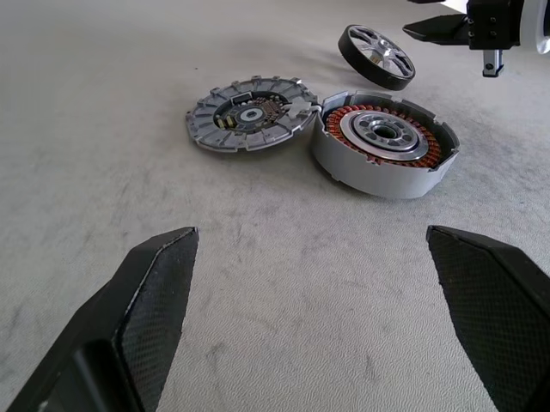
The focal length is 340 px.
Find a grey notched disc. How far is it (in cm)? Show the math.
Position in the image: (256, 113)
Edges: (188, 131), (315, 97)
Apparent size = sqrt((315 - 188)^2 + (131 - 97)^2) = 131 px
Physical size ≈ 9.0 cm
Distance from the camera = focal length * physical size / apparent size = 340 * 9.0 / 131 = 23.4 cm
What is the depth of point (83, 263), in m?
0.149
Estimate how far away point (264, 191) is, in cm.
20.0
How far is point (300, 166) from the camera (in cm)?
22.2
